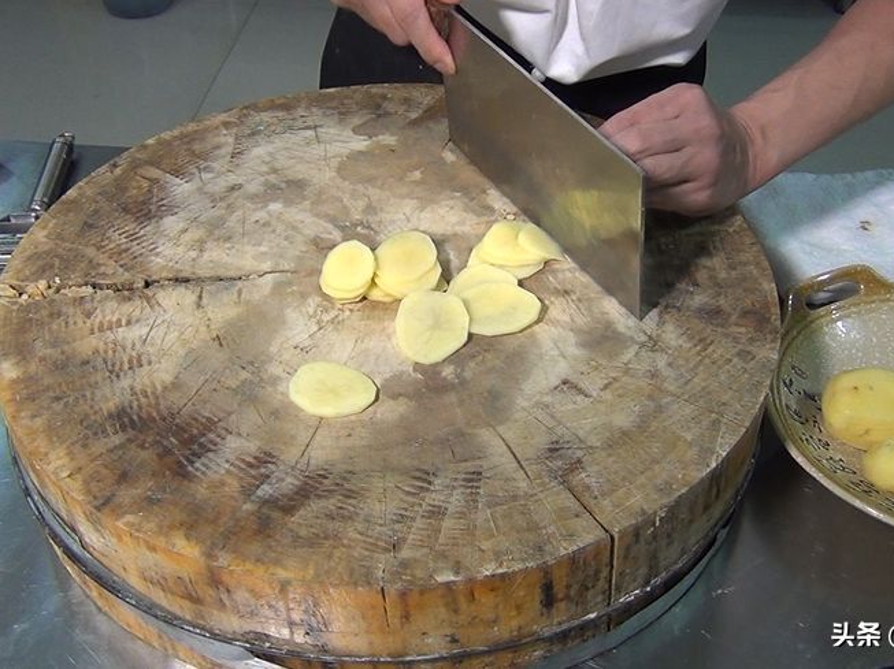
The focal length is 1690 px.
### Distance, the whole potato @ (882, 407) to the folded cloth towel @ (863, 230) in mm? Number only.
251

### Please estimate the real-world length of the potato slice on board @ (331, 389), taking its longest visible dimension. In mm, please. Number only.
56

